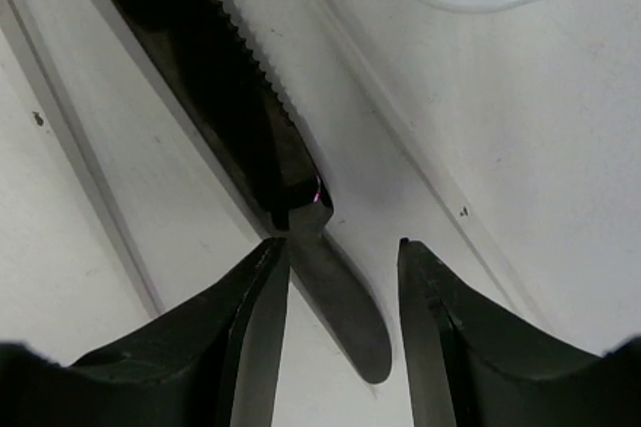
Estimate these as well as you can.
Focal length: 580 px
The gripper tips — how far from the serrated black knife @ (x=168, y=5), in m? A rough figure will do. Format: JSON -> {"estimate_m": 0.07}
